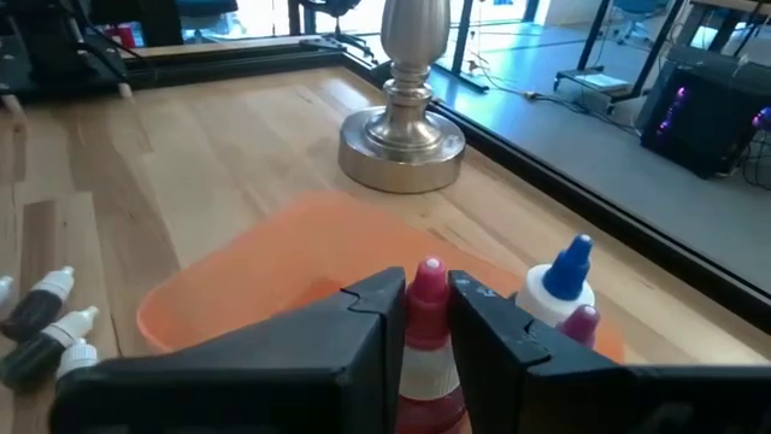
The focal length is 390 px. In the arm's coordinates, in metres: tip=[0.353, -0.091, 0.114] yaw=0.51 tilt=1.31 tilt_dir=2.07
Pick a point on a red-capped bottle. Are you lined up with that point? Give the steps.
Red-capped bottle: pixel (424, 326)
Going straight down, the gripper lands at: (431, 284)
Offset right in the picture ≈ -0.002 m
Offset up in the picture ≈ -0.015 m
Picture right, in the arm's axes = (cos(yaw), sin(yaw)) = (cos(0.51), sin(0.51)) = (0.873, 0.488)
Picture up, in the arm's axes = (-sin(yaw), cos(yaw)) = (-0.488, 0.873)
Move = offset right × picture right + offset up × picture up = -0.002 × (0.873, 0.488) + (-0.015) × (-0.488, 0.873) = (0.006, -0.014) m
Goal = tip + move = (0.353, -0.091) + (0.006, -0.014) = (0.359, -0.105) m
Length of the move = √(0.006² + (-0.014)²) = 0.015 m
Lined up (within 0.02 m)? 0.015 < 0.02, so yes
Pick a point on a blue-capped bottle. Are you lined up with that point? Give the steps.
Blue-capped bottle: pixel (560, 283)
Going straight down, the gripper lands at: (431, 284)
Offset right in the picture ≈ 0.053 m
Offset up in the picture ≈ 0.027 m
Picture right, in the arm's axes = (cos(yaw), sin(yaw)) = (cos(0.51), sin(0.51)) = (0.873, 0.488)
Picture up, in the arm's axes = (-sin(yaw), cos(yaw)) = (-0.488, 0.873)
Move = offset right × picture right + offset up × picture up = 0.053 × (0.873, 0.488) + 0.027 × (-0.488, 0.873) = (0.033, 0.049) m
Goal = tip + move = (0.353, -0.091) + (0.033, 0.049) = (0.386, -0.042) m
Length of the move = √(0.033² + 0.049²) = 0.059 m
Lined up (within 0.02 m)? 0.059 ≥ 0.02, so no
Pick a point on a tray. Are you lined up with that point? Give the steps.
Tray: pixel (259, 283)
Going straight down, the gripper lands at: (431, 284)
Offset right in the picture ≈ -0.096 m
Offset up in the picture ≈ 0.109 m
Picture right, in the arm's axes = (cos(yaw), sin(yaw)) = (cos(0.51), sin(0.51)) = (0.873, 0.488)
Picture up, in the arm's axes = (-sin(yaw), cos(yaw)) = (-0.488, 0.873)
Move = offset right × picture right + offset up × picture up = -0.096 × (0.873, 0.488) + 0.109 × (-0.488, 0.873) = (-0.137, 0.048) m
Goal = tip + move = (0.353, -0.091) + (-0.137, 0.048) = (0.216, -0.043) m
Length of the move = √((-0.137)² + 0.048²) = 0.145 m
Lined up (within 0.02 m)? 0.145 ≥ 0.02, so no
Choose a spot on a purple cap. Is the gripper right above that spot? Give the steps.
Purple cap: pixel (581, 324)
Going straight down, the gripper lands at: (431, 284)
Offset right in the picture ≈ 0.058 m
Offset up in the picture ≈ 0.014 m (as if seen from straight overhead; perspective puts the point's pixel below the landing spot)
Picture right, in the arm's axes = (cos(yaw), sin(yaw)) = (cos(0.51), sin(0.51)) = (0.873, 0.488)
Picture up, in the arm's axes = (-sin(yaw), cos(yaw)) = (-0.488, 0.873)
Move = offset right × picture right + offset up × picture up = 0.058 × (0.873, 0.488) + 0.014 × (-0.488, 0.873) = (0.044, 0.041) m
Goal = tip + move = (0.353, -0.091) + (0.044, 0.041) = (0.397, -0.050) m
Length of the move = √(0.044² + 0.041²) = 0.060 m
Lined up (within 0.02 m)? 0.060 ≥ 0.02, so no
